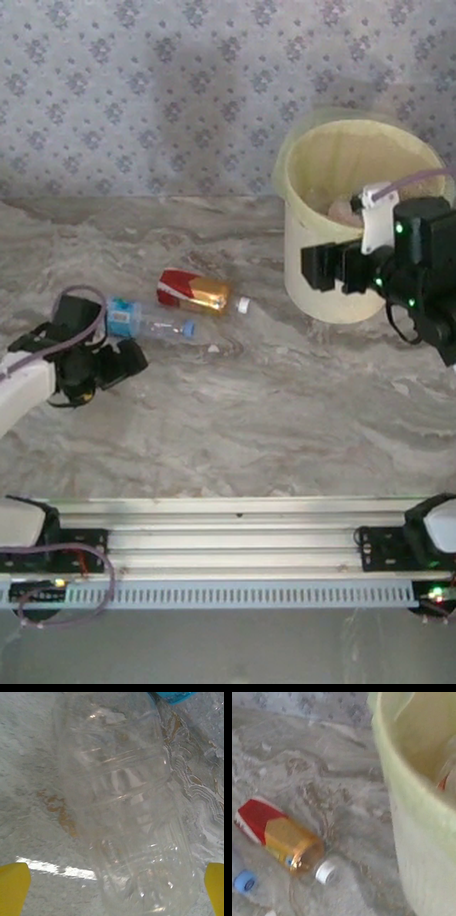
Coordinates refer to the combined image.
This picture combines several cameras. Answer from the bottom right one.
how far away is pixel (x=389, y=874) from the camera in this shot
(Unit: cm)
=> About 47.0 centimeters.
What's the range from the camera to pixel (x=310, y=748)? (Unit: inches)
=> About 25.4 inches.
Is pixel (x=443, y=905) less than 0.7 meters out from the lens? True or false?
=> True.
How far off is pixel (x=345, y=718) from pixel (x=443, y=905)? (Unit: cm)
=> About 45.8 centimeters.
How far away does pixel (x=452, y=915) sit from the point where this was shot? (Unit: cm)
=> About 30.8 centimeters.
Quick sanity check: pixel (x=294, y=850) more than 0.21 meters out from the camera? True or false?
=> True.
